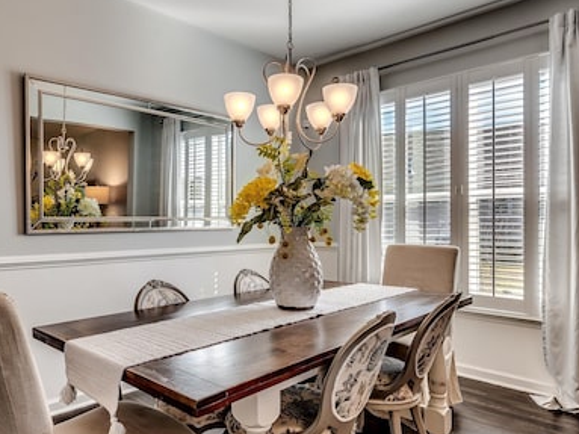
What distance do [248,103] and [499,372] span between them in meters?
2.60

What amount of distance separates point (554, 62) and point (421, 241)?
145 cm

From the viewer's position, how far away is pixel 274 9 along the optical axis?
3228 mm

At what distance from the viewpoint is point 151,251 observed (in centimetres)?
309

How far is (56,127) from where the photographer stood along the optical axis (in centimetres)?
253

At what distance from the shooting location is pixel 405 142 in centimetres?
383

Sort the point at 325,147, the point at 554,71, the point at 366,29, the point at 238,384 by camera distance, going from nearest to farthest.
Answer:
the point at 238,384
the point at 554,71
the point at 366,29
the point at 325,147

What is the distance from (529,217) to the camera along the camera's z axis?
326cm

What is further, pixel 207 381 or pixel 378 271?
pixel 378 271

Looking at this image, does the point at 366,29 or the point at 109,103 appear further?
the point at 366,29

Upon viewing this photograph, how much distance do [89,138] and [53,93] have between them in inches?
13.2

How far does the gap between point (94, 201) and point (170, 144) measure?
0.75m

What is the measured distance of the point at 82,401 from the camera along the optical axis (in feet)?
8.72

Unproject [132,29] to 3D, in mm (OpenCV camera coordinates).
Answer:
(-1078, -1279, 2975)

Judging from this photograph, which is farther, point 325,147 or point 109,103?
point 325,147

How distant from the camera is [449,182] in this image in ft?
11.8

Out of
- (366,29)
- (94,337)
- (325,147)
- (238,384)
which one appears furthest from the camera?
(325,147)

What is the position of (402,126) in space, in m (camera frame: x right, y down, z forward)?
(0.89, -0.73, 3.85)

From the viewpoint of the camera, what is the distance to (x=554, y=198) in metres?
3.11

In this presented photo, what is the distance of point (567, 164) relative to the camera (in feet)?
10.1

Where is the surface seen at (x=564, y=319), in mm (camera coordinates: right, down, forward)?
(1651, 630, 3061)

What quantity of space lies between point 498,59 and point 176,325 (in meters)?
2.95

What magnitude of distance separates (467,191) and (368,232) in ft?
2.67
